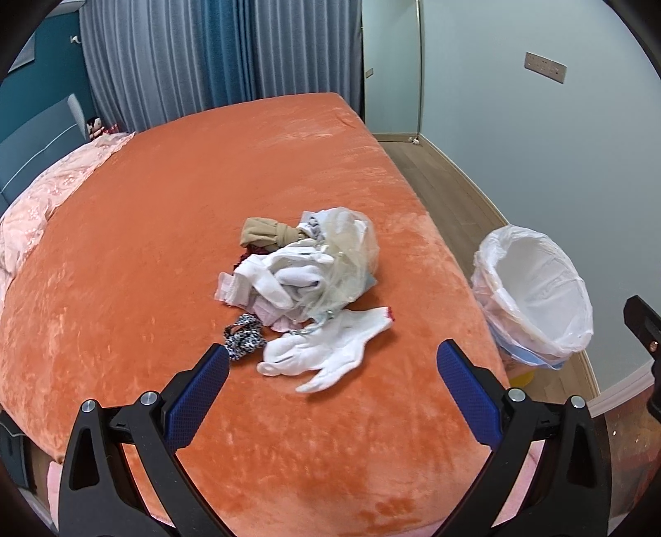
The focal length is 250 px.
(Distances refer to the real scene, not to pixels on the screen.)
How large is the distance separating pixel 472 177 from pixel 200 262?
62.38 inches

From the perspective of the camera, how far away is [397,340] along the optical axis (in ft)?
0.941

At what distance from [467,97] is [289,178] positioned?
1.419 metres

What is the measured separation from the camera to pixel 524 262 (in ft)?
1.345

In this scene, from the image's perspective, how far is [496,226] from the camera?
118.2 cm

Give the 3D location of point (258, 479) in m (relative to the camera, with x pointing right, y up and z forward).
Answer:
(-0.073, -0.212, 0.182)

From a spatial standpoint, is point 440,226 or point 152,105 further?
point 152,105

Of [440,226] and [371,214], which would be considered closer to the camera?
[371,214]

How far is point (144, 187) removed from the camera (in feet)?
1.979

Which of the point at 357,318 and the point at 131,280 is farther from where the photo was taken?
the point at 131,280

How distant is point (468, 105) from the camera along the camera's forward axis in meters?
1.177

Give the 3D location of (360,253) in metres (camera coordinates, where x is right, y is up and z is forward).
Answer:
(0.035, 0.018, 0.314)

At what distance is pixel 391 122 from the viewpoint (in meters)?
1.880

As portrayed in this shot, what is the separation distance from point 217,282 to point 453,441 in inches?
14.76

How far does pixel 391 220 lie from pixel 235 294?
0.291m

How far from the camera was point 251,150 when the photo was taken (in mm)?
680

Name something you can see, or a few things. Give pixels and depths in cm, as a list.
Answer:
- limp white knit glove (326, 351): 27.0 cm
- orange plush blanket (165, 248): 41.3 cm

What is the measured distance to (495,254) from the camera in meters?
0.320
